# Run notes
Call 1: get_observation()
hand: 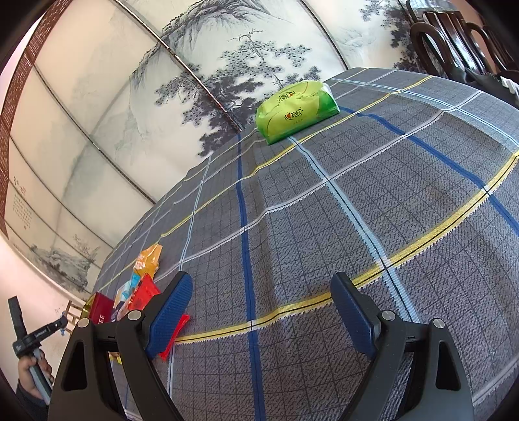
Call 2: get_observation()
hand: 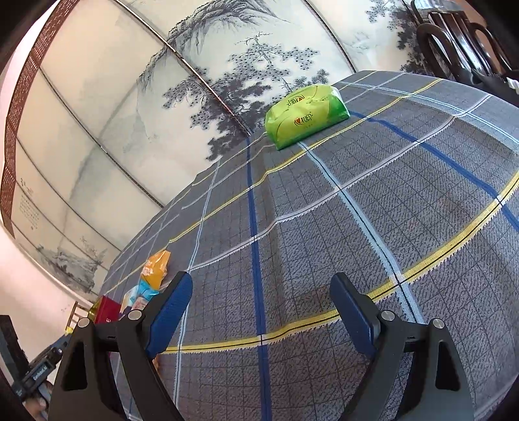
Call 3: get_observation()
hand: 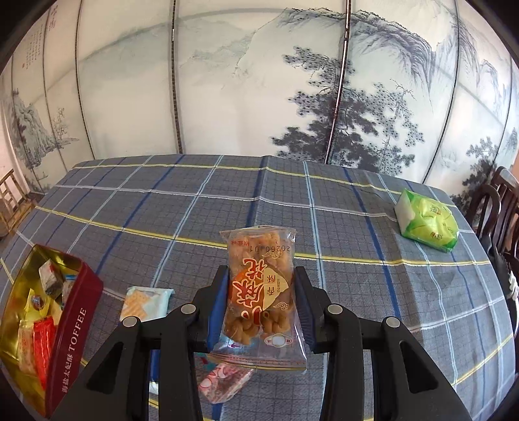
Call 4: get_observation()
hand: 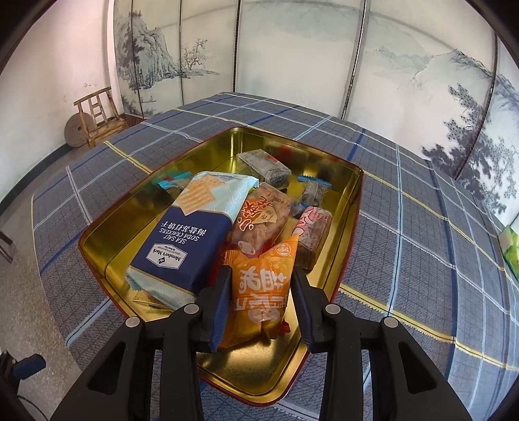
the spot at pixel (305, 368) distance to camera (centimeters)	11
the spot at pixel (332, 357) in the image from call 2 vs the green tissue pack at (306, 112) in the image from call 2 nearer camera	spot at pixel (332, 357) in the image from call 2
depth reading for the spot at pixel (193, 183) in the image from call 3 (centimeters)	38
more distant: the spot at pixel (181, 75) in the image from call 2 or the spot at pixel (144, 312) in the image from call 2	spot at pixel (181, 75) in the image from call 2
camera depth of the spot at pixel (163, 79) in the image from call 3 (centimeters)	46
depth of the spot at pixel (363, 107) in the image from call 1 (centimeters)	24
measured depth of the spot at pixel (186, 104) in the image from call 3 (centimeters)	52
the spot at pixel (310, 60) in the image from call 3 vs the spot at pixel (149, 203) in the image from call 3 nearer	spot at pixel (149, 203) in the image from call 3
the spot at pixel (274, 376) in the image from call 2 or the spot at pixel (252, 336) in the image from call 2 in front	spot at pixel (274, 376) in the image from call 2
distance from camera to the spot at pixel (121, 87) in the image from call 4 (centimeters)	120
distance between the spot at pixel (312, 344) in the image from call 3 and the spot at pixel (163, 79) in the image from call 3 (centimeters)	71
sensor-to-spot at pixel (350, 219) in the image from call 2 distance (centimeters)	15
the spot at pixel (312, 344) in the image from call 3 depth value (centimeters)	7
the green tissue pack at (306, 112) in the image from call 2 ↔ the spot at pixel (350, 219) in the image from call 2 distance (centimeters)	20
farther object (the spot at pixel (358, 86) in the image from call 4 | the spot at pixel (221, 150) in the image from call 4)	spot at pixel (358, 86) in the image from call 4
